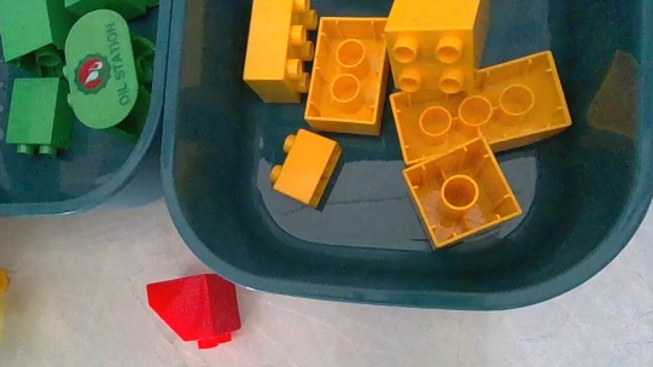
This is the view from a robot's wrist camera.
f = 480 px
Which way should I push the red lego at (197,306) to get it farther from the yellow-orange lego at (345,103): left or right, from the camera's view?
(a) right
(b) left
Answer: b
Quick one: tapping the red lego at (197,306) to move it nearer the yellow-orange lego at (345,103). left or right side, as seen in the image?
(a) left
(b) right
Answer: a
